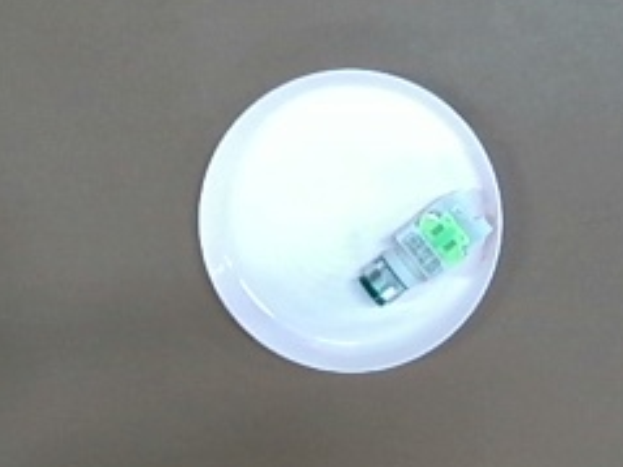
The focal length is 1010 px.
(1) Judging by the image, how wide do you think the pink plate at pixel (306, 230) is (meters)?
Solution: About 0.185 m.
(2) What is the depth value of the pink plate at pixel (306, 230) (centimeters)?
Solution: Approximately 62.1 cm.
